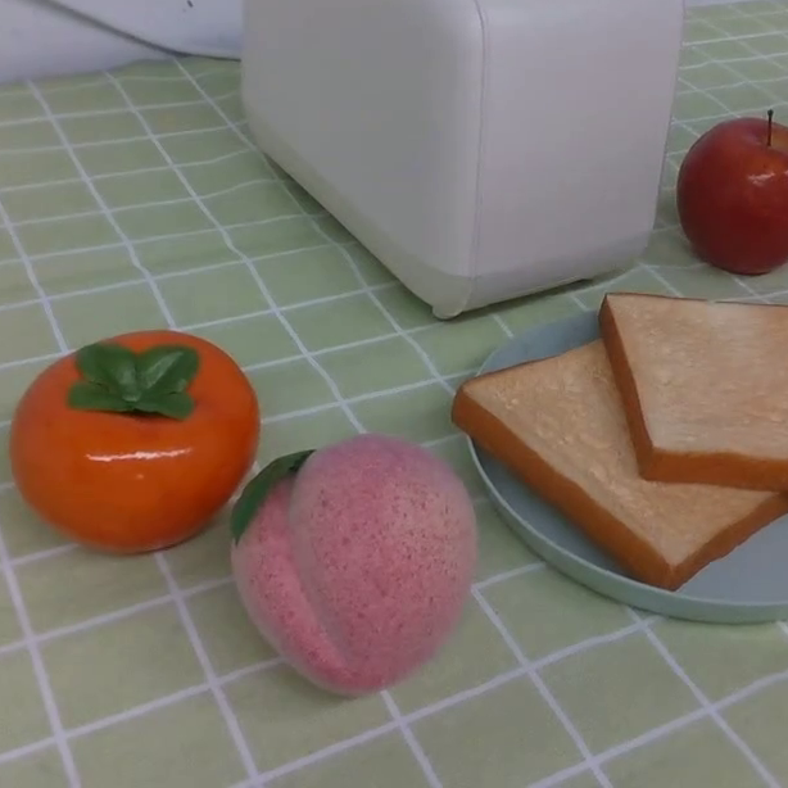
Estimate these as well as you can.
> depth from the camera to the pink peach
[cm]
about 34.4 cm
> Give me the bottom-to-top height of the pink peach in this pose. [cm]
about 7.3 cm
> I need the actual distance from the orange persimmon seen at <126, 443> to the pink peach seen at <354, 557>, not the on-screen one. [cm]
about 9.6 cm
